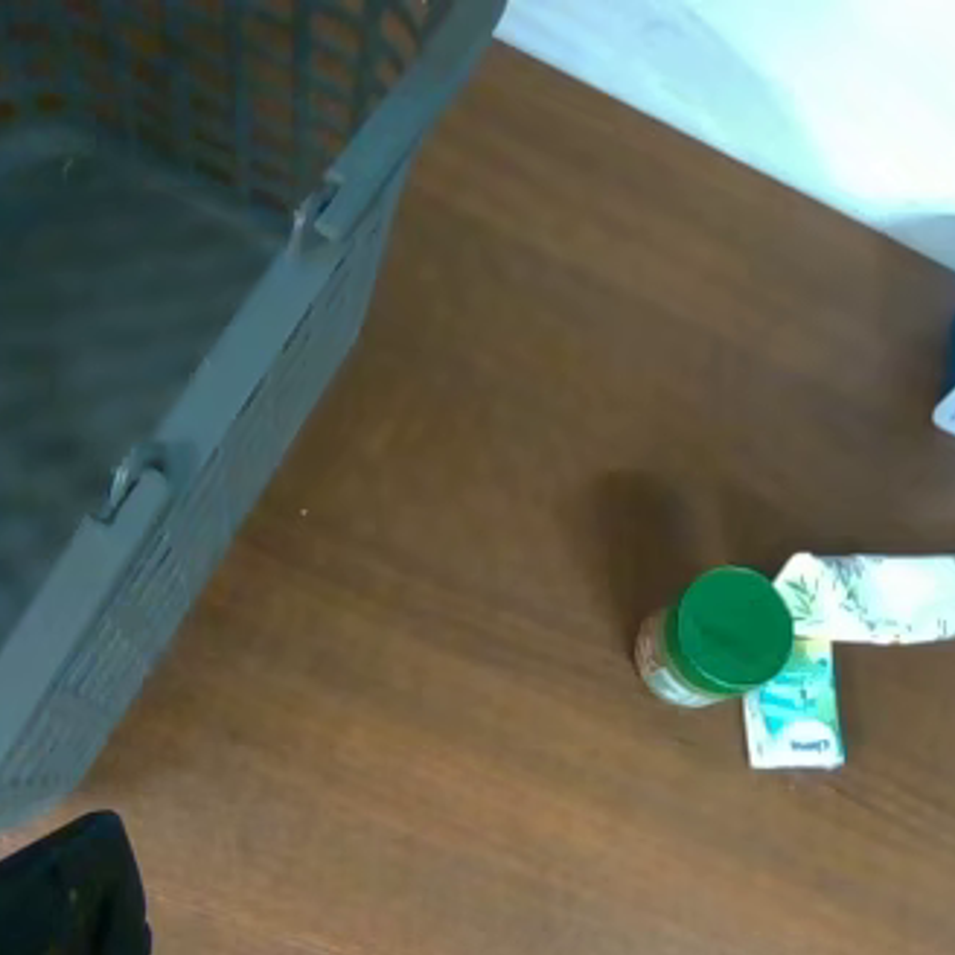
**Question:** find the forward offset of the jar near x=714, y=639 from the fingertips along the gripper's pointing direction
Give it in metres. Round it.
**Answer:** approximately 0.35 m

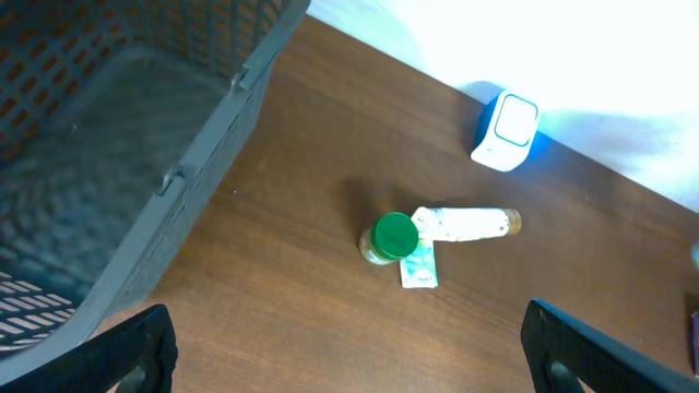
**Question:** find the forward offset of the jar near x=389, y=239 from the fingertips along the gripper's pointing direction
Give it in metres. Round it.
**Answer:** approximately 0.35 m

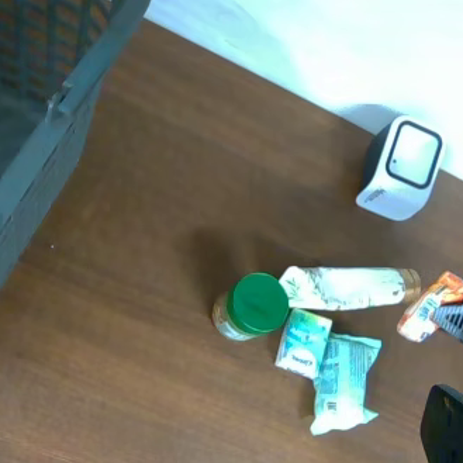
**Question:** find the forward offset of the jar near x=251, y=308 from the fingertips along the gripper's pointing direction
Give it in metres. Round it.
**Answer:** approximately 0.35 m

